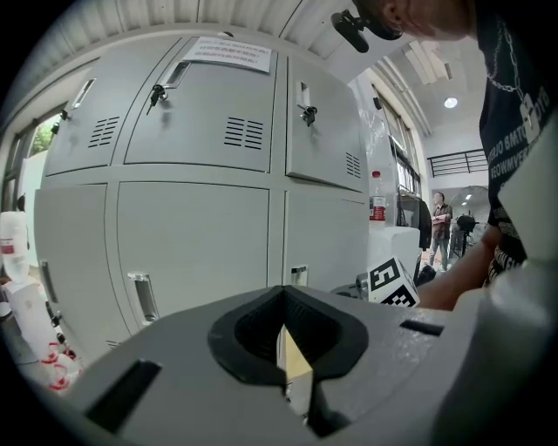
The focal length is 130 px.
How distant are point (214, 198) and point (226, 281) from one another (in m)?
0.14

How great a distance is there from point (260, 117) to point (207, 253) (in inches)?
10.68

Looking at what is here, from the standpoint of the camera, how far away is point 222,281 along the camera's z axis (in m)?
0.20

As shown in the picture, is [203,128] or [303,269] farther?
[303,269]

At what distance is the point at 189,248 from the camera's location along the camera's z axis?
0.18 meters

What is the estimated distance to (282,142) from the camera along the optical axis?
0.24 m

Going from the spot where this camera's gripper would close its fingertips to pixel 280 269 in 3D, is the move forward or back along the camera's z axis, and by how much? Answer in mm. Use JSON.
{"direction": "forward", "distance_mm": 136}

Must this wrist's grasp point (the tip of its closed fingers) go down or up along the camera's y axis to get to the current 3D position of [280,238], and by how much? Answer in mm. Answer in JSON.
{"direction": "up", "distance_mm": 23}

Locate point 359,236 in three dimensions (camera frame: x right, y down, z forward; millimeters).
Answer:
(229, 42, 346)

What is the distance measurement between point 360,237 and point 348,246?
0.201 feet

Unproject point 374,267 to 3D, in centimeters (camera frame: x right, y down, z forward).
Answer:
(17.4, 8.5, 20.6)

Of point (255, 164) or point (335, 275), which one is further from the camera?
point (335, 275)

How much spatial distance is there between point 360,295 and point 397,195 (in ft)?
6.24

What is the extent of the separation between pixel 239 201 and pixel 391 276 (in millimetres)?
267

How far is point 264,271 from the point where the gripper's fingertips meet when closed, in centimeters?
13.4

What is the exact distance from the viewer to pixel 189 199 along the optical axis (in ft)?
0.59

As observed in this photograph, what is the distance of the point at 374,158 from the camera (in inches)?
20.26

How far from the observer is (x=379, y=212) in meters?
0.42

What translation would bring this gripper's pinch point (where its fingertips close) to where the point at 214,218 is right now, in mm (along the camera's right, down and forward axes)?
(-113, -59, 86)

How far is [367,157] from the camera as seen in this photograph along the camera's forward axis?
487 mm

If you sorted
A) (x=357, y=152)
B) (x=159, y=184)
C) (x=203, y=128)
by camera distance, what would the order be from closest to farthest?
(x=159, y=184), (x=203, y=128), (x=357, y=152)

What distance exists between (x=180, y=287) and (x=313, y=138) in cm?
38.5

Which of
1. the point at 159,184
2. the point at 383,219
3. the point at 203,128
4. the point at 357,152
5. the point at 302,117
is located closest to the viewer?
the point at 159,184

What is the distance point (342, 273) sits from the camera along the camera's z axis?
0.32 m

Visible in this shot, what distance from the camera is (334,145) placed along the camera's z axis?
0.29 metres

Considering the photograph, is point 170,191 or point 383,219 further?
point 383,219

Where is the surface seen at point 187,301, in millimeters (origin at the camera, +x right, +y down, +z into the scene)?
(-158, 136, 176)
